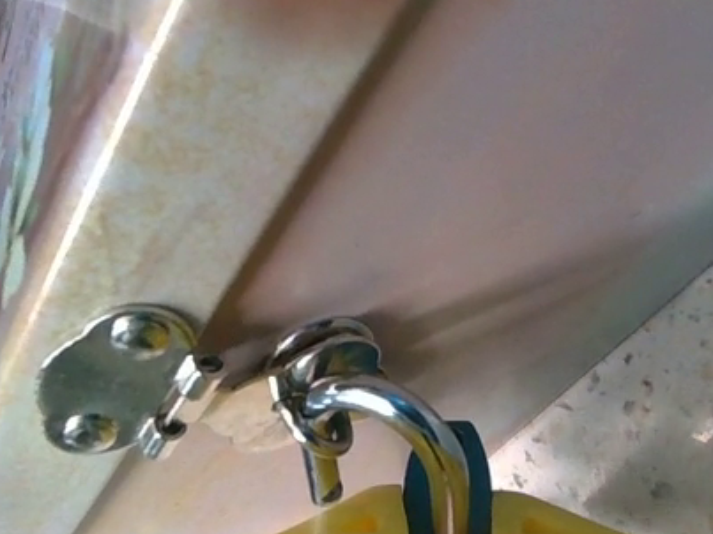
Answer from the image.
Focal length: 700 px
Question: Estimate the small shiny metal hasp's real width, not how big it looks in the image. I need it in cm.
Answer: ~1.9 centimetres

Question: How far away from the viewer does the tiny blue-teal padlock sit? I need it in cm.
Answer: ~7.7 centimetres

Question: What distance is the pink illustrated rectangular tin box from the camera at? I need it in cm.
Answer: ~7.0 centimetres

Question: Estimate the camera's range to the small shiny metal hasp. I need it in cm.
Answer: ~6.6 centimetres

